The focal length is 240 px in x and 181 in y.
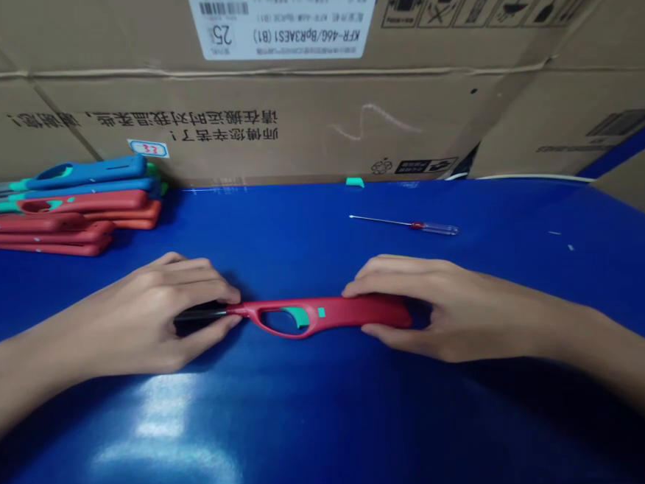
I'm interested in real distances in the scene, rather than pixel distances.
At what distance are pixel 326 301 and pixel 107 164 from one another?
31.4 centimetres

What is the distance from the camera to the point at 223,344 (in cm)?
18.2

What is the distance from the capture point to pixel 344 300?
20.9 centimetres

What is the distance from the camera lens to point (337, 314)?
0.20 meters

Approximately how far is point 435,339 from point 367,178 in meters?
0.30

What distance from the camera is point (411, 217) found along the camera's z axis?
1.444 ft

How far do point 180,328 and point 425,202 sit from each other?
16.77 inches

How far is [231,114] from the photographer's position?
0.24 metres

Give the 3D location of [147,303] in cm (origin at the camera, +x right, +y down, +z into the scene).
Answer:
(-10.1, 4.7, 12.4)

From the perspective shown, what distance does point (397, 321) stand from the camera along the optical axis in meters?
0.21

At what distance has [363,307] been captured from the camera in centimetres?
21.0

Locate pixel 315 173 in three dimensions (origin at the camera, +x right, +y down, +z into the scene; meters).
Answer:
(-0.011, -0.136, 0.348)

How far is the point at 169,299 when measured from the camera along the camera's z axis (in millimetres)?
129

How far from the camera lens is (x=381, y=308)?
21.3 centimetres

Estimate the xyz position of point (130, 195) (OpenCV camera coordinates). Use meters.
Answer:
(-0.212, -0.068, 0.230)

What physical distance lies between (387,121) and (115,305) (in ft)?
1.15
